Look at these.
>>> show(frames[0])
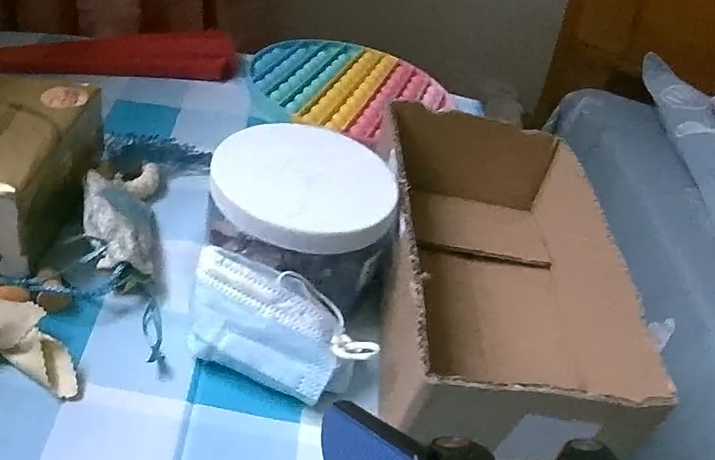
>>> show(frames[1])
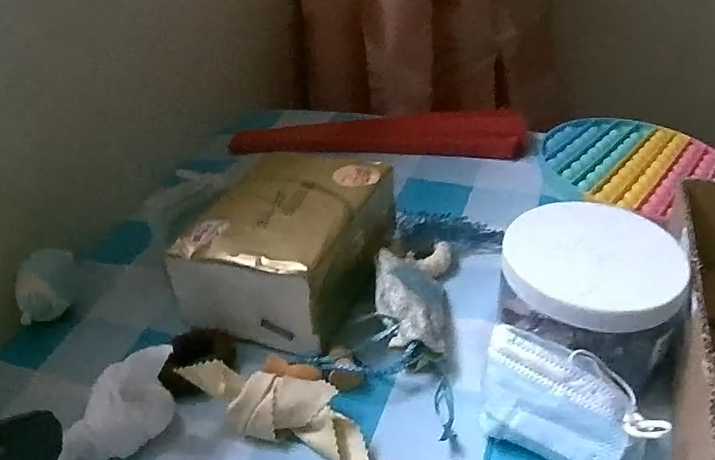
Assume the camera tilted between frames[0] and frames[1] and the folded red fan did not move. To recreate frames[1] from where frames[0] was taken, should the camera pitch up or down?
up

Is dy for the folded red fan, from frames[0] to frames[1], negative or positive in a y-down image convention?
positive

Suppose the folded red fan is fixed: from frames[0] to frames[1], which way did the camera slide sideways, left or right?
left

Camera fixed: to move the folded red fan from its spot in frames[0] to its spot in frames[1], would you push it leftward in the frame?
no

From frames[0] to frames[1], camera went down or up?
up

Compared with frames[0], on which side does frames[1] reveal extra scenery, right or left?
left

